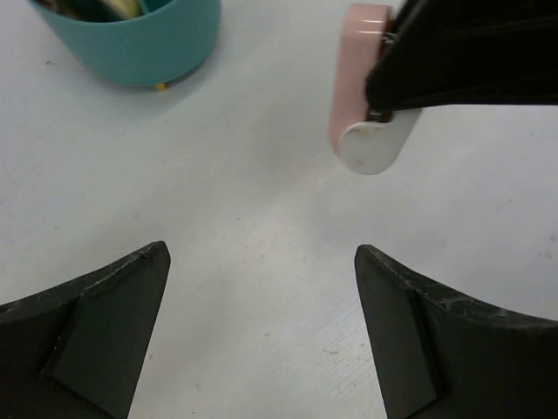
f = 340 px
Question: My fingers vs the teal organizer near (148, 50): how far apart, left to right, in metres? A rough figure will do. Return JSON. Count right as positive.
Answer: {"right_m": -0.09}

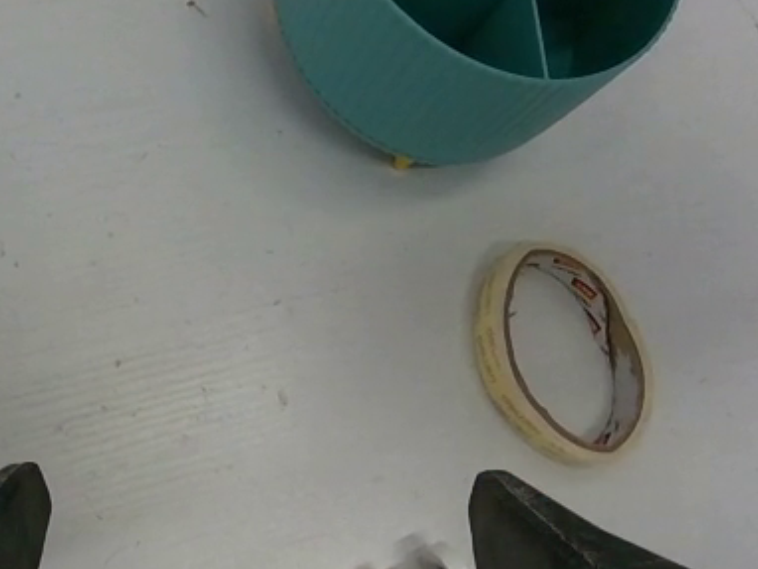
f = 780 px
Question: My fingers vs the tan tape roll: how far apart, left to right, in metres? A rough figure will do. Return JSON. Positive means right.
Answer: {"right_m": 0.16}

